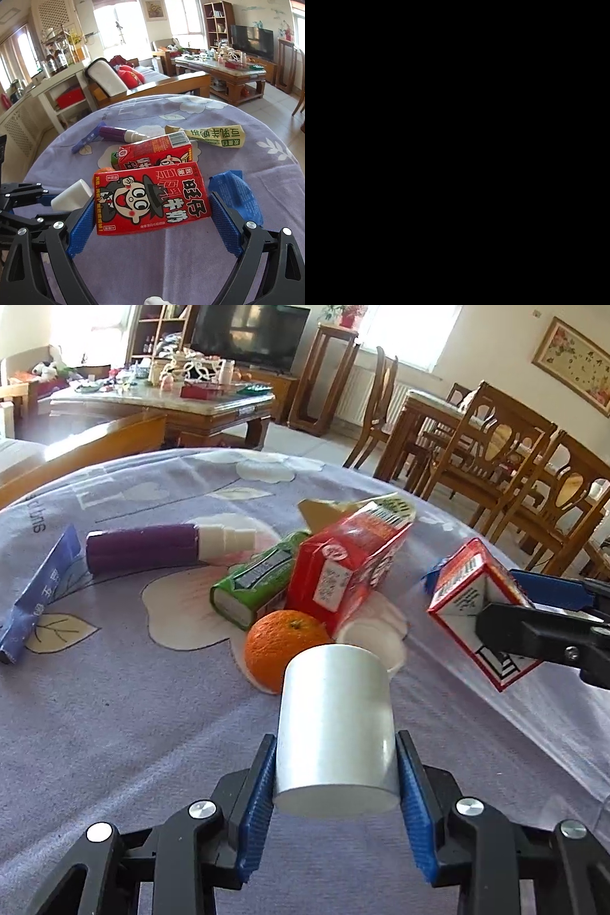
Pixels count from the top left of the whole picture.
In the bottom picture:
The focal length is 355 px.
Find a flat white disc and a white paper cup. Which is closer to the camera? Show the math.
Flat white disc: pixel (373, 629), depth ≈ 21.2 cm
White paper cup: pixel (337, 726), depth ≈ 10.1 cm
Compare the depths: 10.1 < 21.2
Closer: white paper cup
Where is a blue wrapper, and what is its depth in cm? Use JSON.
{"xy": [36, 600], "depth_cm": 13.8}
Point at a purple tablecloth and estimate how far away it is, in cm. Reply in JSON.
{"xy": [58, 732], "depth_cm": 11.5}
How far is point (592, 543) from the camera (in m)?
2.126
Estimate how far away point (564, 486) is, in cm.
138.8
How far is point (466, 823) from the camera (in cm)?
7.0
